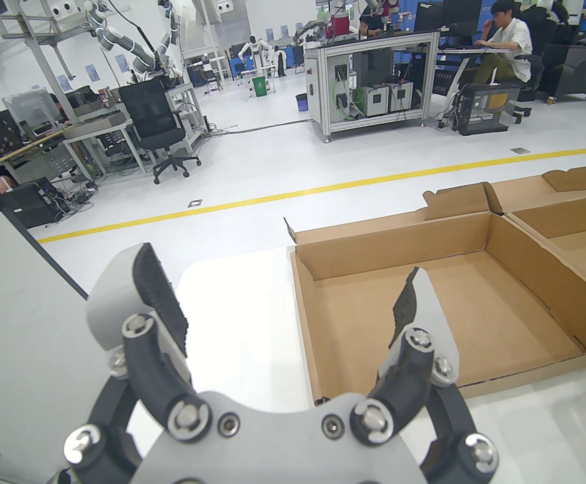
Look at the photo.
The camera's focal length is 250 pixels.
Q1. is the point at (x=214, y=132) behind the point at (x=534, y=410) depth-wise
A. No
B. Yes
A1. B

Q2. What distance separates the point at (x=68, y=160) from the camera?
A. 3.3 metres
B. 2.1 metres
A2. A

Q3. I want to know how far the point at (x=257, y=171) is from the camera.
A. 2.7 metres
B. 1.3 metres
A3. A

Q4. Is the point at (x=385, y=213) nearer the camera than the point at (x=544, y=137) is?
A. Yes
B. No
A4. A

